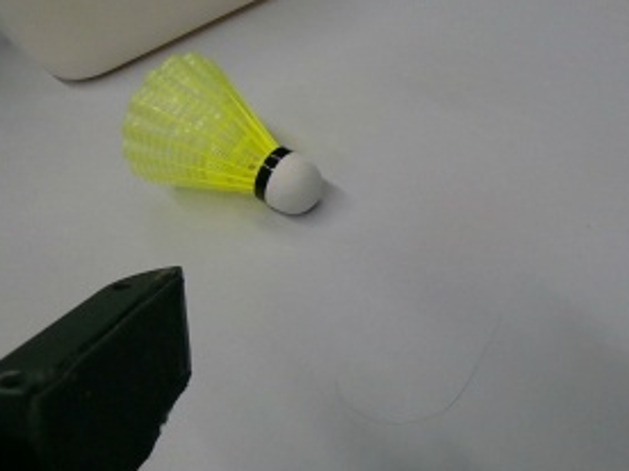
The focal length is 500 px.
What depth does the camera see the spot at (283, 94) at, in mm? I'd say 303 millimeters.
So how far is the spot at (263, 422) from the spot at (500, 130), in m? Close to 0.172 meters.
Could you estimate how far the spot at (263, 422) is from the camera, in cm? Depth: 16.6 centimeters.
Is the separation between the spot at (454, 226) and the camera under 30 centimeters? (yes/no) Yes.
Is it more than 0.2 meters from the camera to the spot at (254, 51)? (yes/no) Yes.
